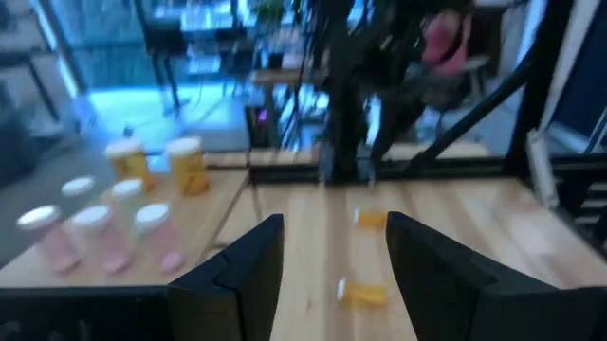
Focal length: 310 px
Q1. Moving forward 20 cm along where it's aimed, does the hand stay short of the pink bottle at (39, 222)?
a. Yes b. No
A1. b. No

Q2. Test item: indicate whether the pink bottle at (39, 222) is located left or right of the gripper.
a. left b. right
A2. a. left

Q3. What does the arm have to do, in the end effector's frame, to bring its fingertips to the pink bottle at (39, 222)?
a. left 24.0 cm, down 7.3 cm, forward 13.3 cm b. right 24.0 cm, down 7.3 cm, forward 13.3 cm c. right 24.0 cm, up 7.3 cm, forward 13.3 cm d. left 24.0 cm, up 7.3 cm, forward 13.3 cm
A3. a. left 24.0 cm, down 7.3 cm, forward 13.3 cm

